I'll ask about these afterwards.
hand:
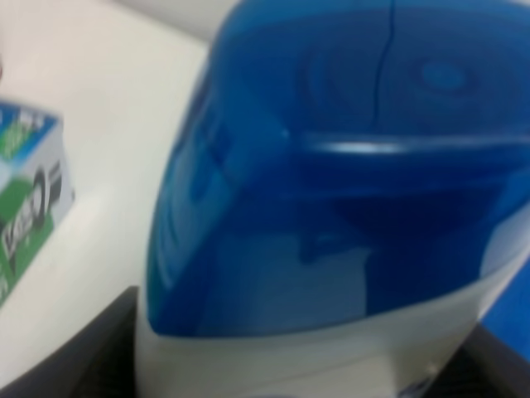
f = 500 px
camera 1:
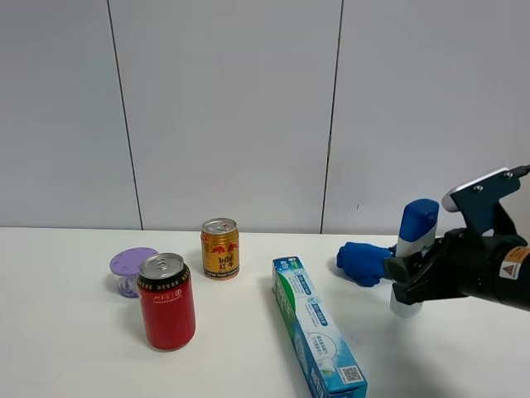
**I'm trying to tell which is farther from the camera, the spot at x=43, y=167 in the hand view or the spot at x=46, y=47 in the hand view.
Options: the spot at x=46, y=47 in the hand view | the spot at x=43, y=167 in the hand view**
the spot at x=46, y=47 in the hand view

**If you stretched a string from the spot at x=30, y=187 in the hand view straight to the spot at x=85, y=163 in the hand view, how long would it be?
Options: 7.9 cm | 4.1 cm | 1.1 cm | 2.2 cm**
7.9 cm

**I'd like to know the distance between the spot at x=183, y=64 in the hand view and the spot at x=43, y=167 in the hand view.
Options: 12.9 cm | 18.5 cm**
18.5 cm

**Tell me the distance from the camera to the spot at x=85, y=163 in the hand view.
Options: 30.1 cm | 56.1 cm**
30.1 cm

